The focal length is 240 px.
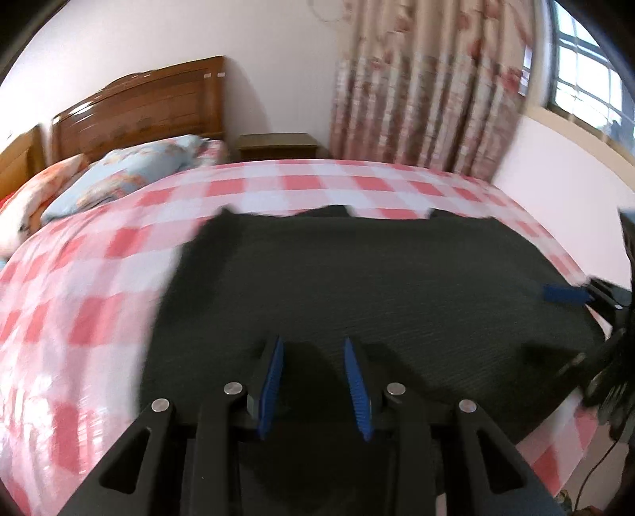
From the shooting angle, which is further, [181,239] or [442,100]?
[442,100]

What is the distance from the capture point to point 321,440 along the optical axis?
9.0 cm

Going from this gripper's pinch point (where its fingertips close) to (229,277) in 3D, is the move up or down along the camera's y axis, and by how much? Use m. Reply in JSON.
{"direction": "up", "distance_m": 0.033}

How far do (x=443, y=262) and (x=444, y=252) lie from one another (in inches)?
0.72

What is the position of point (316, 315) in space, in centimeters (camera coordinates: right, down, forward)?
(0.2, 2.4, 14.2)

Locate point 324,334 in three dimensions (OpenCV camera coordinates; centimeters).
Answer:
(0.7, 3.3, 13.2)

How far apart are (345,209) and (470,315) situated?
0.561 feet

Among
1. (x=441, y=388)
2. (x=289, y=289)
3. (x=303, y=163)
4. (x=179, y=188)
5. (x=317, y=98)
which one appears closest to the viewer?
(x=441, y=388)

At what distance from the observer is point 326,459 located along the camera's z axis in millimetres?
86

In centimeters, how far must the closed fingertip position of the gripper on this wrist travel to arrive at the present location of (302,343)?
0.7

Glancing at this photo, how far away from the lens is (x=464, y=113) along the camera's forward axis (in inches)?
16.66

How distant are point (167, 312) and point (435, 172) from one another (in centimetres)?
54.6

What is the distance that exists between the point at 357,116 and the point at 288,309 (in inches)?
48.95

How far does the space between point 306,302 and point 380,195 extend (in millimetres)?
241

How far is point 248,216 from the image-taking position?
8.49 inches

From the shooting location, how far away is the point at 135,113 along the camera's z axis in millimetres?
931

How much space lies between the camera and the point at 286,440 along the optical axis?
9.0cm

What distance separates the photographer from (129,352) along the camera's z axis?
5.09 inches

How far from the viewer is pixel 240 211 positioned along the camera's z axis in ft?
0.86

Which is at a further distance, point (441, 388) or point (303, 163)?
point (303, 163)

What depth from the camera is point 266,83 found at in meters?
1.13

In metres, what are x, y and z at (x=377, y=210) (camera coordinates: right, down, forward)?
(0.081, -0.081, 0.290)

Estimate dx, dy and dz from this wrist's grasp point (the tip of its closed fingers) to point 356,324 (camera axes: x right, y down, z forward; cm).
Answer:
(2.6, -0.6, 0.7)

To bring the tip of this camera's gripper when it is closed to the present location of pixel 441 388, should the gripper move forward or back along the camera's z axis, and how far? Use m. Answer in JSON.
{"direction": "back", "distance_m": 0.024}

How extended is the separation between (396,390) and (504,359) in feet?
0.35

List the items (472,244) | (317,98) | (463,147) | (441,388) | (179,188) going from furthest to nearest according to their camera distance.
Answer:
(317,98) → (463,147) → (179,188) → (472,244) → (441,388)

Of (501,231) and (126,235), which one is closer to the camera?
(126,235)
